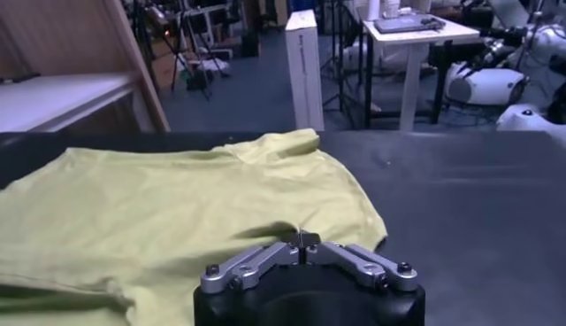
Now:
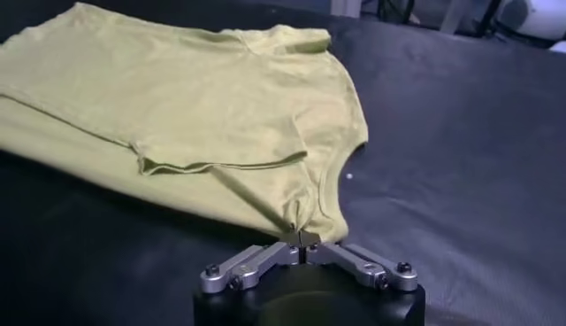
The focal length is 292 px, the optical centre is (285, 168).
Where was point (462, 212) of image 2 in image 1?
out of view
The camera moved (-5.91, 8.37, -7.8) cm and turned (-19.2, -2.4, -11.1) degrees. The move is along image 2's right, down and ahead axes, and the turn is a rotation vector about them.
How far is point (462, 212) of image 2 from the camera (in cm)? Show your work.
Same point in image 1: out of view, so can't triangulate
Estimated depth ≈ 28.5 cm
